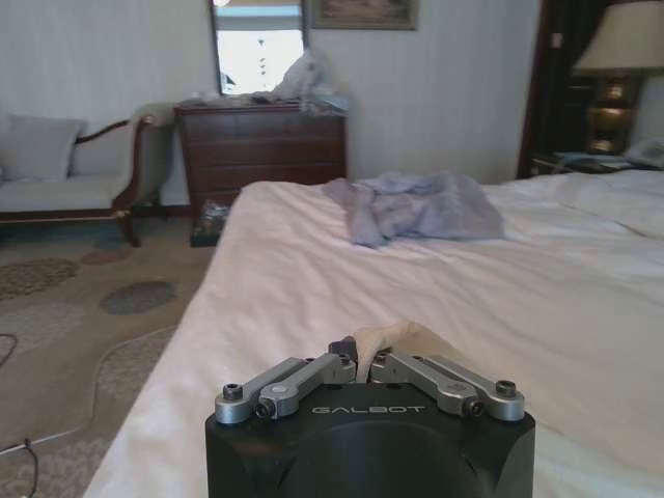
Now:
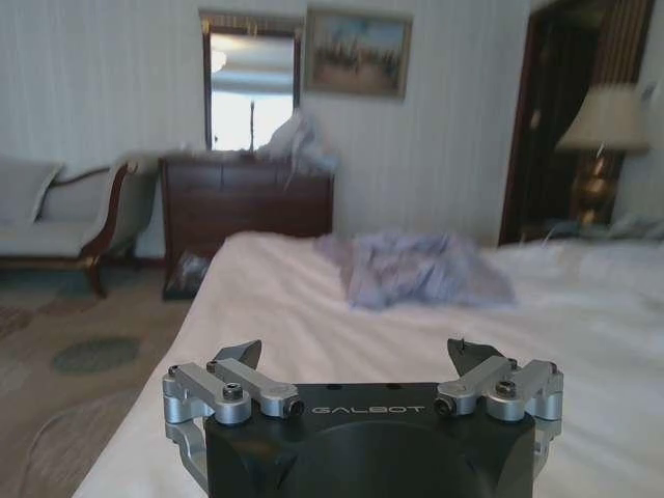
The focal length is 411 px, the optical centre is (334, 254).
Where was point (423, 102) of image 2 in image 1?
[436, 30]
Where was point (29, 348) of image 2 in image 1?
[79, 293]
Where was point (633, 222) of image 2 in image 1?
[645, 150]
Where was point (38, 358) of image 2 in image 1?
[89, 302]
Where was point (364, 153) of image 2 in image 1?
[376, 89]
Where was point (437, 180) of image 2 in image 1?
[452, 113]
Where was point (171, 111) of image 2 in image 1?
[181, 58]
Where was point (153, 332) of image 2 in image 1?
[185, 275]
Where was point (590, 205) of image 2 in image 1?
[605, 134]
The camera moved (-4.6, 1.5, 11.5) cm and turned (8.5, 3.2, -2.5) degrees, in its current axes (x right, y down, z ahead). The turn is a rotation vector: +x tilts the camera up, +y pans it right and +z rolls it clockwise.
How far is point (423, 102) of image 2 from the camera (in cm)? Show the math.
In image 1: (436, 30)
Lens distortion: small
With the camera's turn undone = (436, 30) rotated by (-8.5, -3.2, 2.5) degrees = (414, 110)
Shift in x = 414 − 423 = -9 px, too small to triangulate
Depth by eye ≈ 329.7 cm
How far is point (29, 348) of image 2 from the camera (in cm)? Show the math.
In image 1: (79, 293)
Lens distortion: small
With the camera's turn undone = (79, 293) rotated by (-8.5, -3.2, 2.5) degrees = (36, 346)
Shift in x = 36 − 29 = 7 px, too small to triangulate
Depth by eye ≈ 189.4 cm
